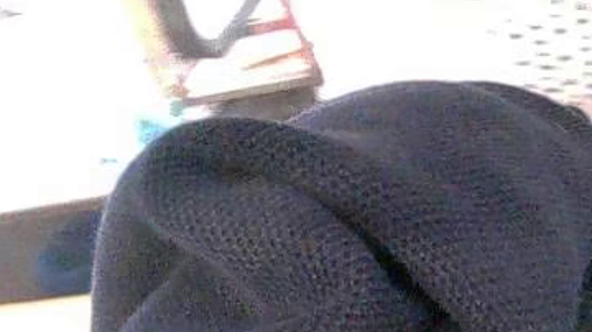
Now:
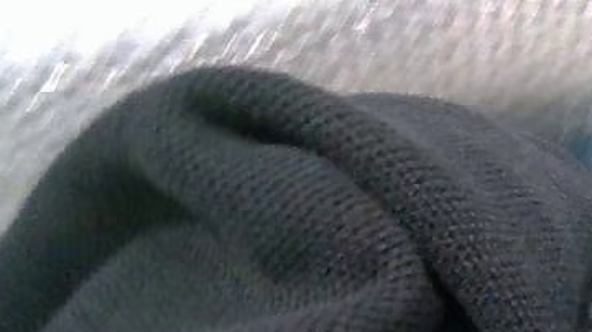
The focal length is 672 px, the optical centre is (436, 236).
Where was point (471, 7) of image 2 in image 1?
out of view
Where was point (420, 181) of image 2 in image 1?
moved
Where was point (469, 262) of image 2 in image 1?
moved
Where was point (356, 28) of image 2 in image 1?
out of view
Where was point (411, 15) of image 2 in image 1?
out of view
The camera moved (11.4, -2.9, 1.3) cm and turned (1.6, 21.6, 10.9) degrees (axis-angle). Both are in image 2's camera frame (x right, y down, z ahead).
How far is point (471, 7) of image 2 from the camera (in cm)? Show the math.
In image 1: out of view, so can't triangulate
Depth by eye ≈ 23.1 cm
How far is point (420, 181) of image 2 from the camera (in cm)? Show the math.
In image 1: it moved, so can't triangulate
Depth by eye ≈ 6.4 cm
